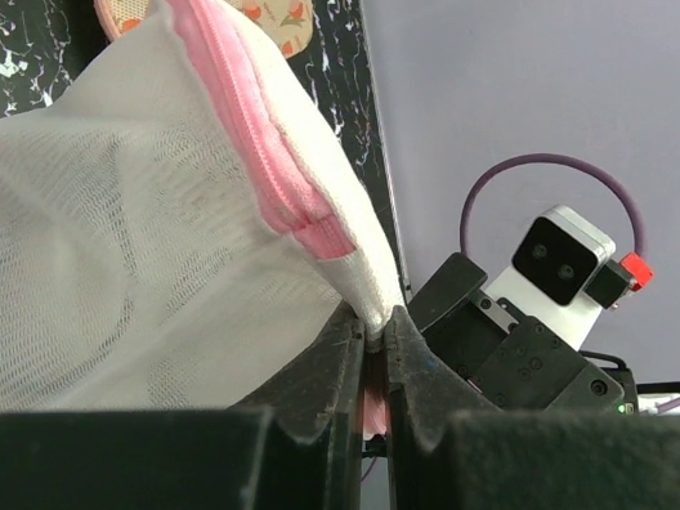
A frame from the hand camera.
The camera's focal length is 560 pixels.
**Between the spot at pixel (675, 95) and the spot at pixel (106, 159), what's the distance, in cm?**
Roughly 71 centimeters in a straight line.

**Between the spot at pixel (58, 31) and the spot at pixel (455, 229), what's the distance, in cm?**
Roughly 58 centimeters in a straight line.

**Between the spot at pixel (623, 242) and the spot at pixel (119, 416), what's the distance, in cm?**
Roughly 78 centimeters in a straight line.

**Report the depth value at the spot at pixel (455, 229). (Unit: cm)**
Its depth is about 86 centimeters.

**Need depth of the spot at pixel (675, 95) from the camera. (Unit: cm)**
Estimated at 65 centimeters.

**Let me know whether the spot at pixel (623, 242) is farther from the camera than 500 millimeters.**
Yes.

